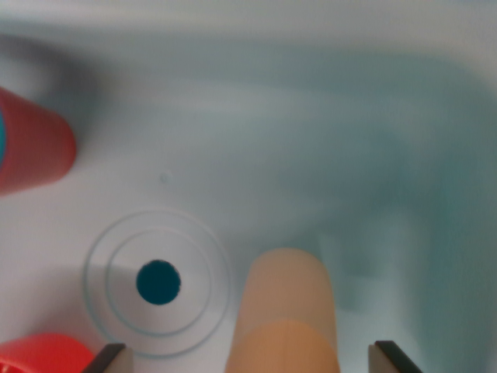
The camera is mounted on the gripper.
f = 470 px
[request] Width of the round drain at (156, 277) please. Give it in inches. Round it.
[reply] Probably around 2 inches.
